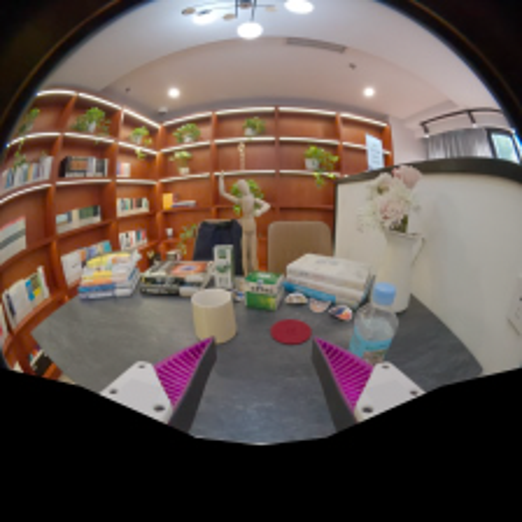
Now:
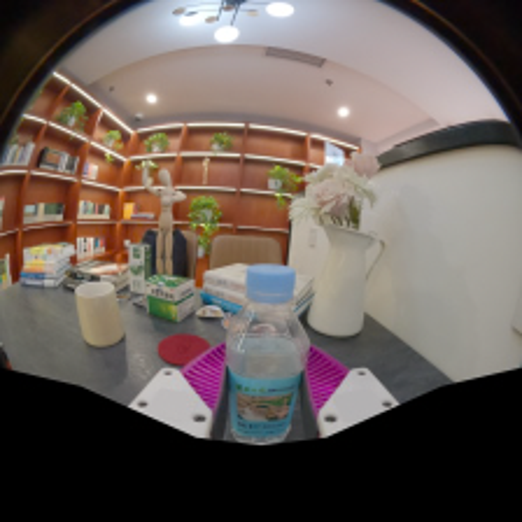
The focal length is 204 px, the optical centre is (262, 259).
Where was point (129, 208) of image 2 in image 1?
[168, 198]
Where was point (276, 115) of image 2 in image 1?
[303, 97]
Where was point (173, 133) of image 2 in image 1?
[203, 123]
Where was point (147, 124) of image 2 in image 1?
[174, 116]
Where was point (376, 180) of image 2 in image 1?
[418, 186]
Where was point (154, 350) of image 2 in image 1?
[269, 337]
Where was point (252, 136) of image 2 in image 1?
[284, 118]
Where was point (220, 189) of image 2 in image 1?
[259, 173]
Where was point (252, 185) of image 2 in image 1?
[290, 166]
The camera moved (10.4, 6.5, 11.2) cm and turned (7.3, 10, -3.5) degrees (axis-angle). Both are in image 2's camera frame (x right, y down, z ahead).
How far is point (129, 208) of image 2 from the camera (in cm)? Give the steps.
Same point in image 1: (168, 198)
Lens distortion: too large to triangulate
Depth by eye ≈ 215.0 cm
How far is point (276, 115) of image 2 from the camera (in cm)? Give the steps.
Same point in image 1: (303, 97)
Lens distortion: too large to triangulate
Depth by eye ≈ 208.6 cm
